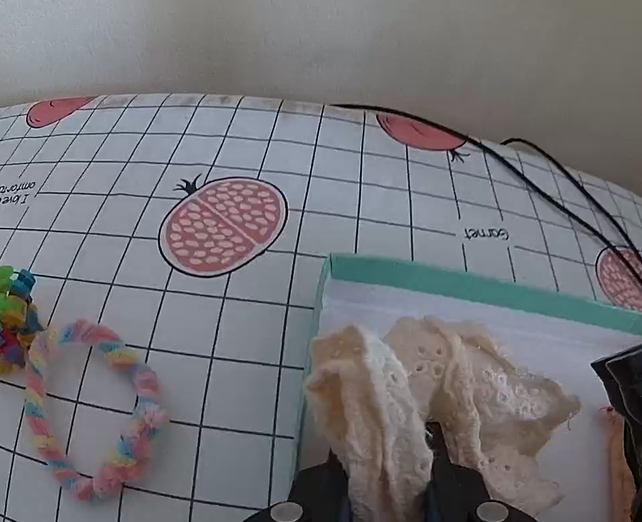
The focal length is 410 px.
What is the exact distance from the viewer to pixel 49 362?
144 millimetres

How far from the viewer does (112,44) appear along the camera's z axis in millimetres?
316

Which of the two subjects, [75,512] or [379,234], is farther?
[379,234]

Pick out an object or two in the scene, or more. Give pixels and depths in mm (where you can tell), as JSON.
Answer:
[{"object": "pastel braided ring", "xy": [92, 413]}, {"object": "counter", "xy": [225, 151], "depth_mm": 246}, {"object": "cream lace cloth", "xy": [386, 406]}]

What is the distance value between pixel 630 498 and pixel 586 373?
0.225ft

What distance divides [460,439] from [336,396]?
0.033 meters

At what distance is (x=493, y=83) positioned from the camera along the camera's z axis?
31.3 cm

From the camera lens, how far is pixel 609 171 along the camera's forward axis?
0.343 metres

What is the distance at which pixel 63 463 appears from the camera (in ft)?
0.409

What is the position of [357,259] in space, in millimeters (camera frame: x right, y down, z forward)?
(15, -1, 164)

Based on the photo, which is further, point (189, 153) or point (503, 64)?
point (503, 64)

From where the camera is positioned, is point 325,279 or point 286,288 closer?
point 325,279

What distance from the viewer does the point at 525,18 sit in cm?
26.2

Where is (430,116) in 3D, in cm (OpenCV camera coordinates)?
(9.4, -13.3, 34.8)

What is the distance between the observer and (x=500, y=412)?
0.102m

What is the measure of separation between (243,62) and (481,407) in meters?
0.339

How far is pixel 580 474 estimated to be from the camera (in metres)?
0.138

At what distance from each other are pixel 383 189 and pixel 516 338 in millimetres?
113
